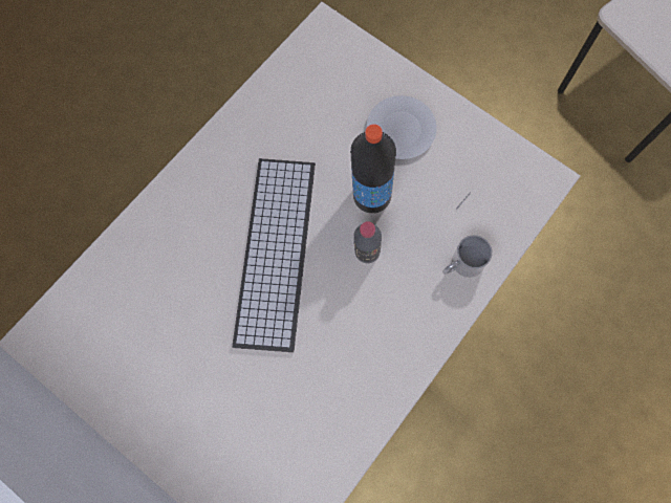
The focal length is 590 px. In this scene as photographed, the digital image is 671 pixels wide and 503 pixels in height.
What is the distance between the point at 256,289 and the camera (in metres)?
1.284

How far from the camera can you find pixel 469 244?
1288mm

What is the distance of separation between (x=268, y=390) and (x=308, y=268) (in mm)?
272

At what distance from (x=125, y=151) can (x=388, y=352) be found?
5.005ft

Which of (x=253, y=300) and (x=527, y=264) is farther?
(x=527, y=264)

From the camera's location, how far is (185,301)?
1.303m

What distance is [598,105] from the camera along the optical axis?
2.273 metres

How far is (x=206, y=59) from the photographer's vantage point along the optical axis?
241.1 centimetres

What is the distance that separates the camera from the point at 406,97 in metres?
1.395

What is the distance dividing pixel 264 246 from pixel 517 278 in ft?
3.744

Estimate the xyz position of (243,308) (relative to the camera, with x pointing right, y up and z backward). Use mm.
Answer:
(-195, -122, -1277)

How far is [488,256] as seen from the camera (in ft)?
4.086

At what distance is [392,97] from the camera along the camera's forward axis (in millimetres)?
1397

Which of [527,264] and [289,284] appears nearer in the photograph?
[289,284]

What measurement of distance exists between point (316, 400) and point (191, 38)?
1.773 metres

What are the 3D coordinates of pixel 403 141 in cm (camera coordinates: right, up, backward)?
(15.9, 25.7, -137.6)

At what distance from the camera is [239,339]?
1.257 metres

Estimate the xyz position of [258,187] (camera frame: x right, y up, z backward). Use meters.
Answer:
(-0.173, 0.146, -1.349)

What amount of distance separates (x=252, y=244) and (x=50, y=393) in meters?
0.505

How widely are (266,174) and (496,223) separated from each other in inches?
20.99
